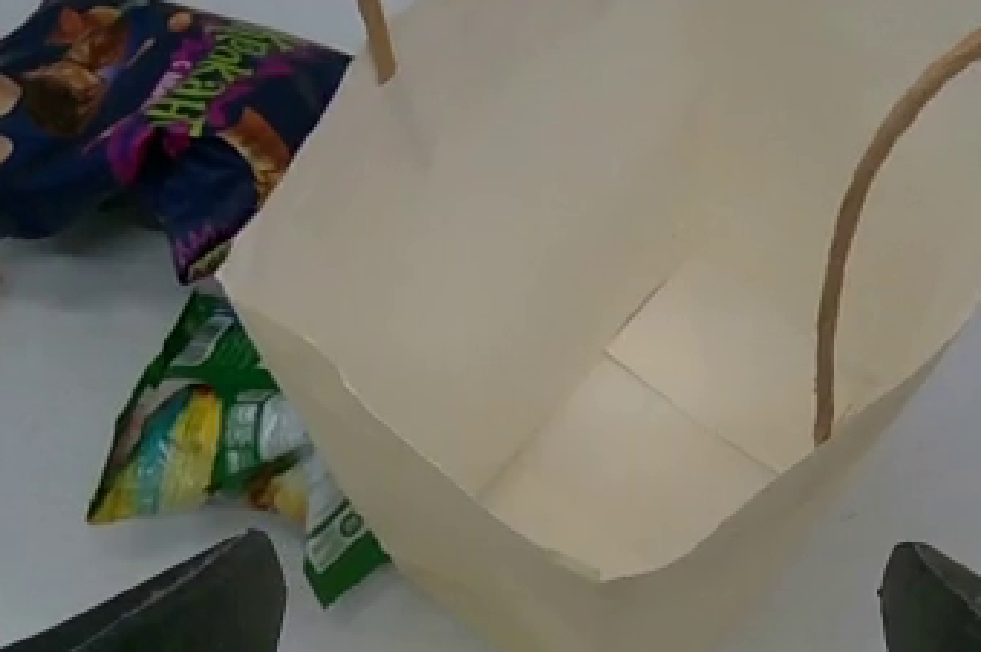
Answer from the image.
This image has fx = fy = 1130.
Lateral offset, tool tip to the bag located at (636, 344)? Answer in a sentence.
The left/right gap between the gripper fingers and the bag located at (636, 344) measures 0.9 cm to the right.
How far past the fingertips, in the pointing direction, is the bag located at (636, 344)? Answer in a sentence.
In the gripper's forward direction, the gap from the tips to the bag located at (636, 344) measures 29.2 cm.
distance gripper fingertips→the dark purple packet located at (168, 108)? Answer in a sentence.
The separation between the fingertips and the dark purple packet located at (168, 108) measures 39.3 cm.
